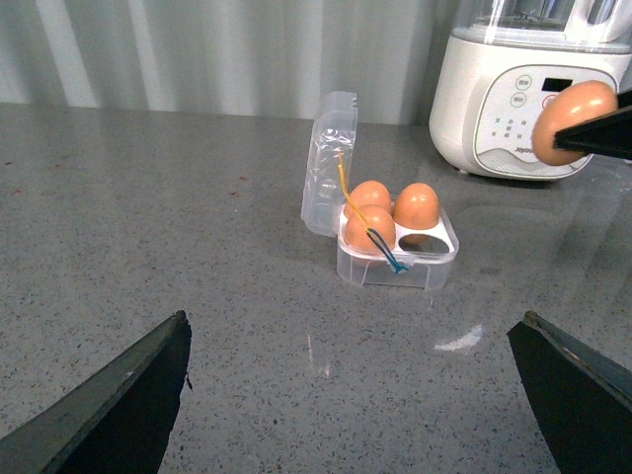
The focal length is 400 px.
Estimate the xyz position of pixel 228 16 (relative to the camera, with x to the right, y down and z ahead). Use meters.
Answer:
(-0.149, -0.389, 0.671)

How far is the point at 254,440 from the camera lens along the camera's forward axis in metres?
0.215

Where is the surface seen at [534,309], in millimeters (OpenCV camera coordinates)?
(179, 54, 319)

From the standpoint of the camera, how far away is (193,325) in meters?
0.285

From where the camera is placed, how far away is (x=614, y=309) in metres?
0.324

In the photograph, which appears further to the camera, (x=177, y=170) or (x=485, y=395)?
(x=177, y=170)

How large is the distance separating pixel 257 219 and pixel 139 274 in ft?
0.437

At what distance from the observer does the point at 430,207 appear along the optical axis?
1.139ft

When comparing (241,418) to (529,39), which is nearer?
(241,418)

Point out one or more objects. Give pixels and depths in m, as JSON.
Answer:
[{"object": "box", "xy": [399, 257], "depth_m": 0.311}, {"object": "held egg", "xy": [573, 120], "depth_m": 0.244}]

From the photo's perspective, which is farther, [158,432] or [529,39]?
[529,39]

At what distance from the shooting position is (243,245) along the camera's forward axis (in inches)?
14.77

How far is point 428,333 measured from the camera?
29.0cm

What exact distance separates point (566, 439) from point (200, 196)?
1.419 ft

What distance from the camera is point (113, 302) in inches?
11.84

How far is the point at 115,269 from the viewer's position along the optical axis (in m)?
0.335

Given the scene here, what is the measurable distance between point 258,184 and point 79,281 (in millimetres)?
238

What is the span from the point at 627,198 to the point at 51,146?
2.652 feet
